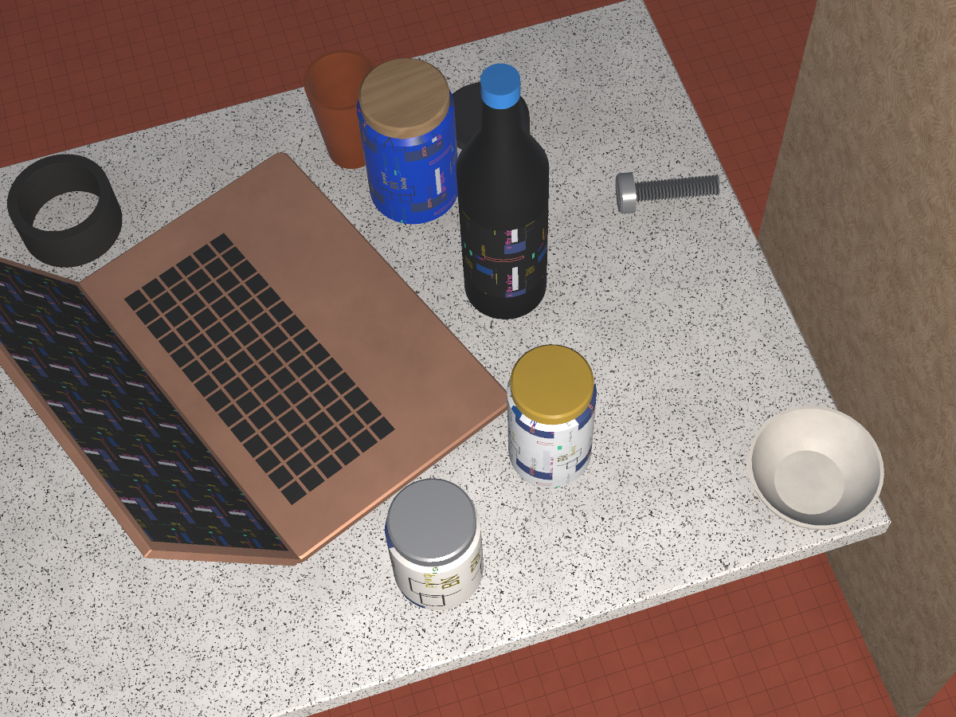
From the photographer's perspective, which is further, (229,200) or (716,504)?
(229,200)

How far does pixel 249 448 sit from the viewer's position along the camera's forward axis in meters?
1.323

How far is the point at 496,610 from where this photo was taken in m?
1.263

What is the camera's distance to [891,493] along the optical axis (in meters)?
1.891

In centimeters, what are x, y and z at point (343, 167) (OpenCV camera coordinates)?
(-12.9, -18.4, 147.2)

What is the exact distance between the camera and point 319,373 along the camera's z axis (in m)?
1.357

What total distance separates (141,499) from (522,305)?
0.406 meters

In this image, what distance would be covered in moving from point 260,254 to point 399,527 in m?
0.359

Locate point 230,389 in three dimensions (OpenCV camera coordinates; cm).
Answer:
(-21.9, 2.8, 135.0)

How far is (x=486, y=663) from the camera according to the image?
2165 millimetres

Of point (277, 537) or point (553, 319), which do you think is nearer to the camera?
point (277, 537)

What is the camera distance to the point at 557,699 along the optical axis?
2.138 metres

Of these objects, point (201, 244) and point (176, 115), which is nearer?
point (201, 244)

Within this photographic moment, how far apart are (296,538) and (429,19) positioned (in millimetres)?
1613

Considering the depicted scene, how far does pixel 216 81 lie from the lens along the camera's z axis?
104.69 inches

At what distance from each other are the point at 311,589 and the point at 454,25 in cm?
163.1

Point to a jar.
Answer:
(409,140)

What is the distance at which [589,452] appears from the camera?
4.248ft
